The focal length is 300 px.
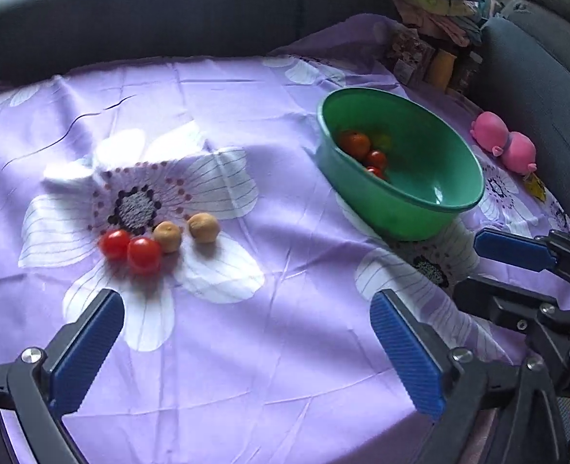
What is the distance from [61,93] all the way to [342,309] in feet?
1.583

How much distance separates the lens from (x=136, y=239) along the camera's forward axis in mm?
213

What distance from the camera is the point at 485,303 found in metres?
0.110

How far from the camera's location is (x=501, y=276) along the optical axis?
0.960ft

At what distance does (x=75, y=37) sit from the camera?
366mm

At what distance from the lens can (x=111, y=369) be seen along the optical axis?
0.162 m

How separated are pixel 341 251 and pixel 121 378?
19.3 cm

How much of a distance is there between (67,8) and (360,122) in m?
0.576

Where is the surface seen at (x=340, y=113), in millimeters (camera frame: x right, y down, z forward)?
(72, -144, 341)

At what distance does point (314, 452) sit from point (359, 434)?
0.031 m

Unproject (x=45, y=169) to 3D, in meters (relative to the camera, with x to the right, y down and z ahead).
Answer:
(-0.244, -0.060, 0.227)

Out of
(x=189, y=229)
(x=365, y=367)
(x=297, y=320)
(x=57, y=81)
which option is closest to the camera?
(x=365, y=367)

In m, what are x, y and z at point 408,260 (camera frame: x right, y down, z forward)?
(0.124, 0.030, 0.279)

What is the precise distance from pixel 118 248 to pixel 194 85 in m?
0.308

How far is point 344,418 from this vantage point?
6.50 inches

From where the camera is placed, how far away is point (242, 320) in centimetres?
21.7

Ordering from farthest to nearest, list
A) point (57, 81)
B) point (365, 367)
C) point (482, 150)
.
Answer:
point (482, 150), point (57, 81), point (365, 367)

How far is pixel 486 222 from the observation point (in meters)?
0.356

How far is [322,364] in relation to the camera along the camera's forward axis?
197 mm

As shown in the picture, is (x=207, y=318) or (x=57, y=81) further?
(x=57, y=81)

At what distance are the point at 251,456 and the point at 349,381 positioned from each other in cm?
8.4

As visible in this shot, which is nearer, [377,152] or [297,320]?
[297,320]
